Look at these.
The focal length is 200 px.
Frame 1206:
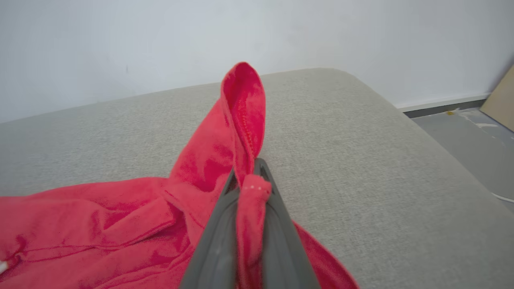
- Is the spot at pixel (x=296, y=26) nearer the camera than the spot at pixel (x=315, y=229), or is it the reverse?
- The spot at pixel (x=315, y=229), it seems.
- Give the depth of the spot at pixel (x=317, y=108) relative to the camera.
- It's about 11.2 in away.
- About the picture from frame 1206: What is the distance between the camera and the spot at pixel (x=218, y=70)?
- It's roughly 20.9 in from the lens.
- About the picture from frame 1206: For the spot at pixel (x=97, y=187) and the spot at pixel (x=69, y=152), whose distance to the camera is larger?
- The more distant is the spot at pixel (x=69, y=152).
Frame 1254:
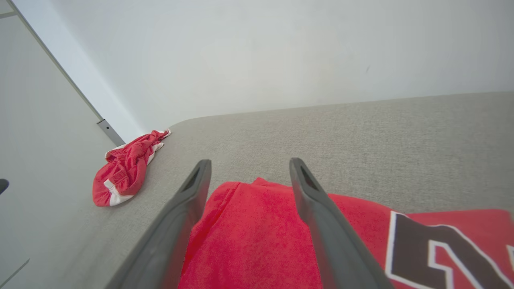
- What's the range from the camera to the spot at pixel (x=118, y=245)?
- I'd estimate 10.1 in.
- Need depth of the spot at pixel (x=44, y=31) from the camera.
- I'd estimate 29.0 in.
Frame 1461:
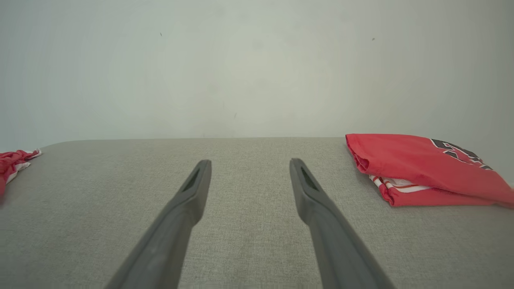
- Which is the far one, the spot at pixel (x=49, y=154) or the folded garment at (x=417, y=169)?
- The spot at pixel (x=49, y=154) is the more distant one.
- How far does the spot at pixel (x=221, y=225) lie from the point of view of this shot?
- The depth is 9.4 in.
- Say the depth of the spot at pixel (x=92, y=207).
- Depth: 10.8 in.
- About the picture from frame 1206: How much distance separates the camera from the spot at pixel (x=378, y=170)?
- It's roughly 7.9 in from the lens.
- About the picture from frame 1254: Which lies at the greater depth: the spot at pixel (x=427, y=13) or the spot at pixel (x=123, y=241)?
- My answer is the spot at pixel (x=427, y=13).
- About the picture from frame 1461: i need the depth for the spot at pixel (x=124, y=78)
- About 24.1 in from the camera.
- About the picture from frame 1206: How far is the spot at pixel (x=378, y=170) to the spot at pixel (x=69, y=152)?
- That's roughly 14.7 in.
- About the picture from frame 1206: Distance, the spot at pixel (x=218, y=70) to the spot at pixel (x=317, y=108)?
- Best guess: 13.9 in.
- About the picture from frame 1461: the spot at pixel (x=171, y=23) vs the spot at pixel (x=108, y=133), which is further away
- I think the spot at pixel (x=108, y=133).
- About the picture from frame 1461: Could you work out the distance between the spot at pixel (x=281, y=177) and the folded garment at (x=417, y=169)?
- Somewhere around 7.6 in.
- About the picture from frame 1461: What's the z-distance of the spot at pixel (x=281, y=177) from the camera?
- Somewhere near 12.3 in.
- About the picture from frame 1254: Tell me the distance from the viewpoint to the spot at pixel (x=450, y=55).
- Around 14.6 in.
